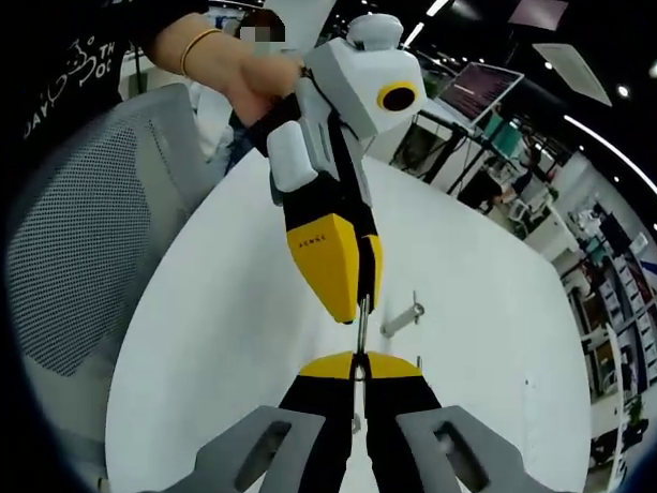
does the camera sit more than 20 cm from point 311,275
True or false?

false

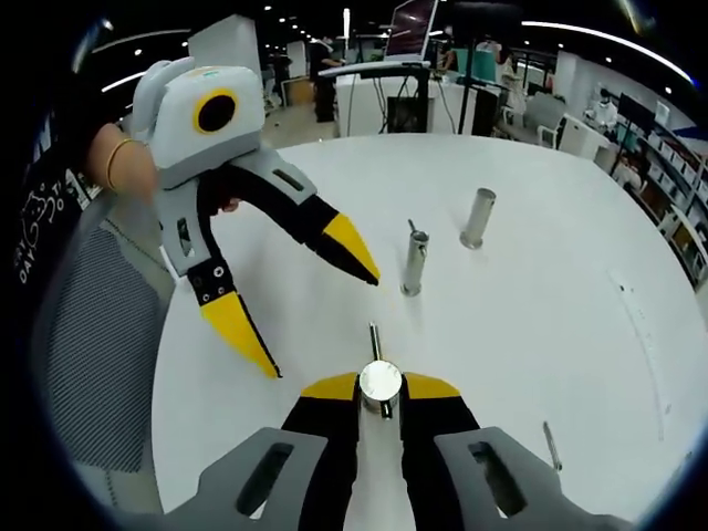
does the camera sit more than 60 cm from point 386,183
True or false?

false

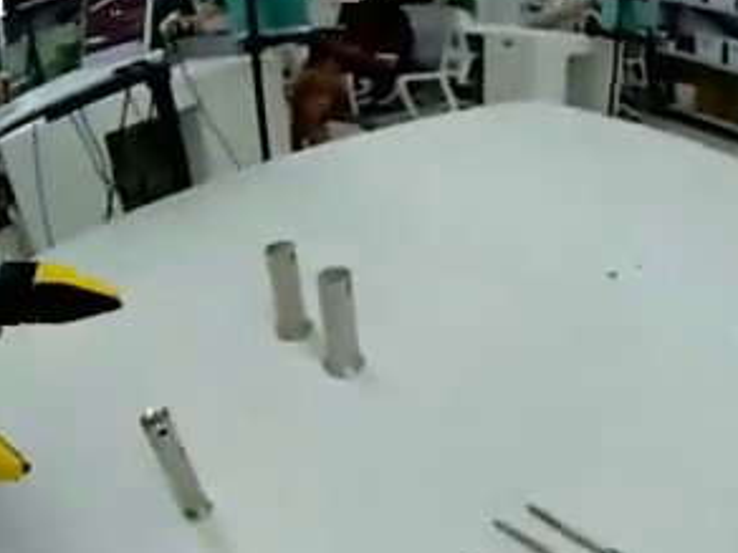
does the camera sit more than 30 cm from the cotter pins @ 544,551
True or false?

false

